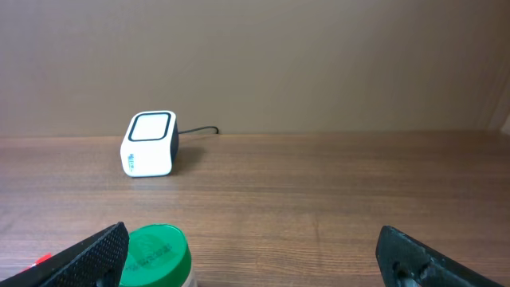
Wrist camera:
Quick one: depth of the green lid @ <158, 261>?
0.204 m

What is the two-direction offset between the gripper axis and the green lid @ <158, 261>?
left: 0.075 m, down: 0.100 m

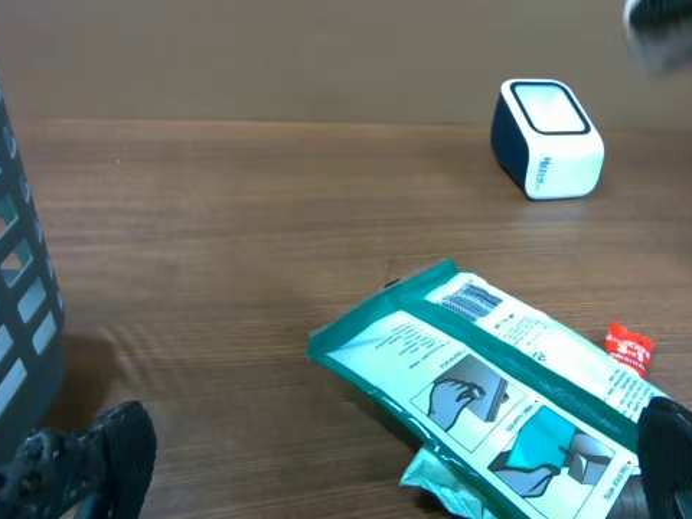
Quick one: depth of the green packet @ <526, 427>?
0.224 m

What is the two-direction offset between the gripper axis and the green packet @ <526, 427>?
right: 0.062 m, down: 0.098 m

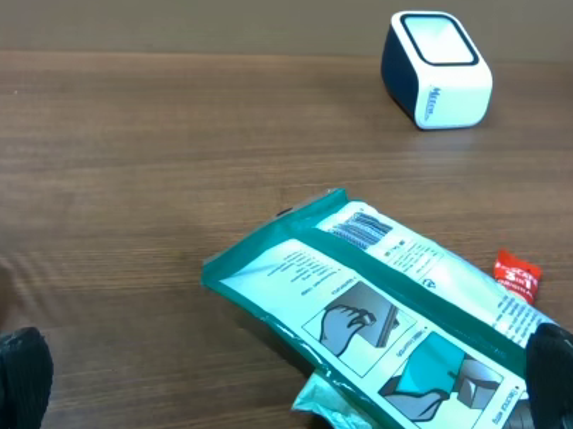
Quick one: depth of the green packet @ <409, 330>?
0.236 m

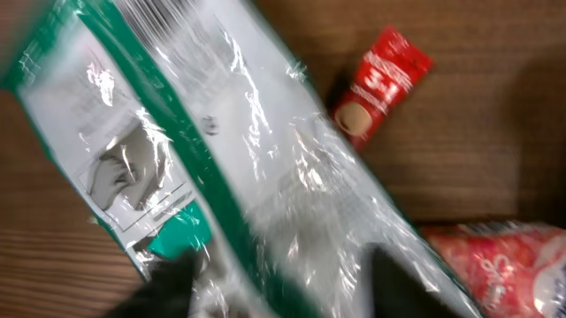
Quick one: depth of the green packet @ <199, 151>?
0.144 m

